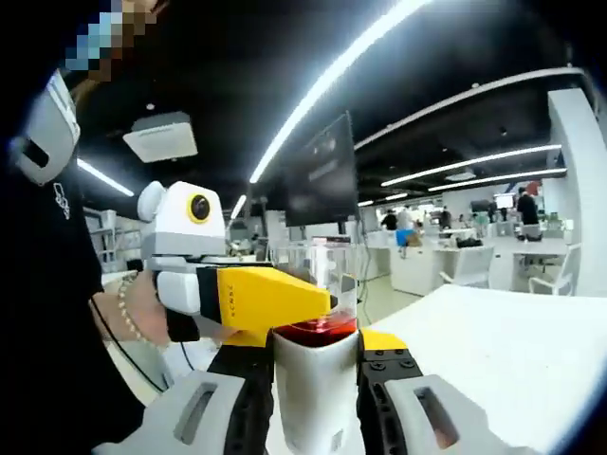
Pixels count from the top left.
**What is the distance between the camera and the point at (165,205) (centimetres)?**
It's about 13.1 centimetres away.

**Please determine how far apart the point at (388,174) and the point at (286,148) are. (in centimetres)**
About 312.4 centimetres.

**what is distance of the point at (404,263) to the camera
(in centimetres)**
Maybe 283.8 centimetres.

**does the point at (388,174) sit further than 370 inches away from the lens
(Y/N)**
N

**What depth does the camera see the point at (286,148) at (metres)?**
Maybe 3.492 metres.

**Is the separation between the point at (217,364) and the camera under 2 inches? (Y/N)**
N

